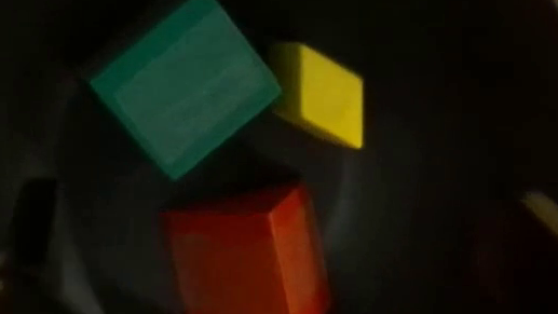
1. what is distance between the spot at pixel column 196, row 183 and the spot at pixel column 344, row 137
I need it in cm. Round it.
distance from the spot at pixel column 196, row 183 to the spot at pixel column 344, row 137 is roughly 5 cm
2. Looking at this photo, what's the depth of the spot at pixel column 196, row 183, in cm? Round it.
In this image, the depth of the spot at pixel column 196, row 183 is roughly 24 cm.
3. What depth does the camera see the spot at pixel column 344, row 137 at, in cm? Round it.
Along the camera's viewing axis, the spot at pixel column 344, row 137 is 23 cm out.
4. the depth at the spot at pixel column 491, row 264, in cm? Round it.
The depth of the spot at pixel column 491, row 264 is 17 cm.
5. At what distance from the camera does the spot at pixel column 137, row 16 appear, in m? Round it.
The spot at pixel column 137, row 16 is at a depth of 0.22 m.
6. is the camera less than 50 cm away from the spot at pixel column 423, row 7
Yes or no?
yes
